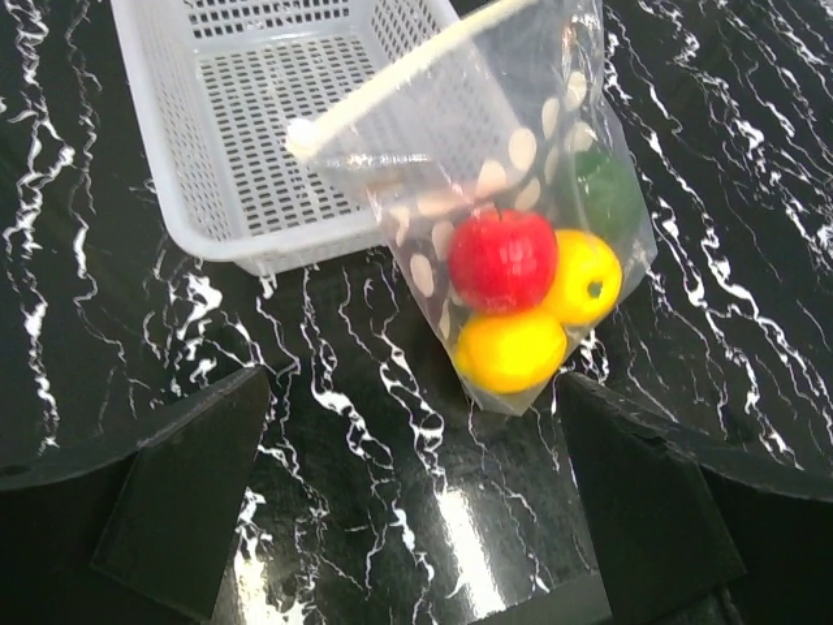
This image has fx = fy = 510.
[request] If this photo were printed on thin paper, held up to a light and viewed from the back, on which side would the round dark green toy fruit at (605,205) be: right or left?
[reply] Left.
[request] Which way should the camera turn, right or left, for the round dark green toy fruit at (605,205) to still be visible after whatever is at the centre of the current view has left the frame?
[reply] Right.
